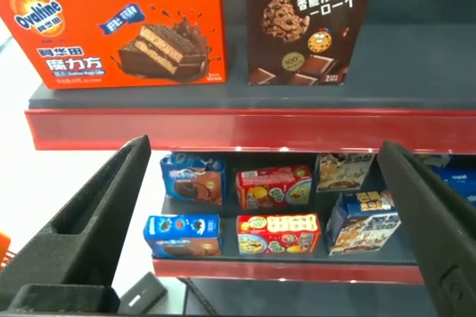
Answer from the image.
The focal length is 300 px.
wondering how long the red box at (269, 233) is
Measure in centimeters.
14.7 centimeters.

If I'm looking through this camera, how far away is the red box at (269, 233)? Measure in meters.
0.534 meters.

